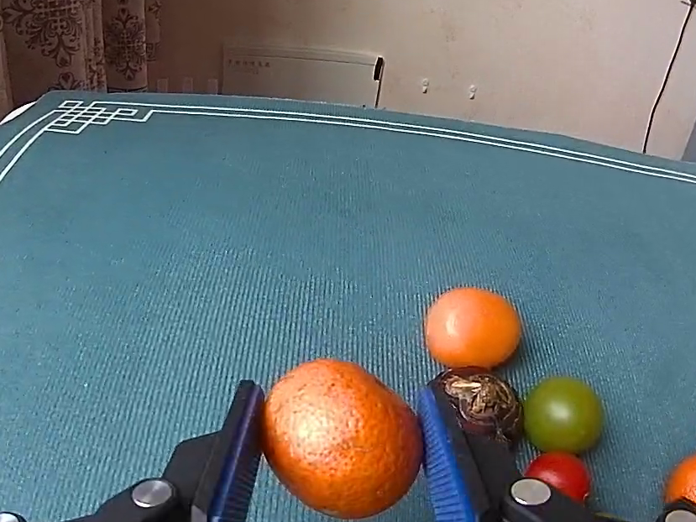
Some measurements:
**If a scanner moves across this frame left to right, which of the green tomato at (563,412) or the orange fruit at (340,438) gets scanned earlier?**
the orange fruit

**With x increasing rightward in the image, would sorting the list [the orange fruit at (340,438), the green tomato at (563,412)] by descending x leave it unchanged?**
no

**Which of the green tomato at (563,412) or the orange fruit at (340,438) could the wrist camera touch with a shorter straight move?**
the orange fruit

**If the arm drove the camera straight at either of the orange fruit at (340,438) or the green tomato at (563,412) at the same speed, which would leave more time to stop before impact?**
the green tomato

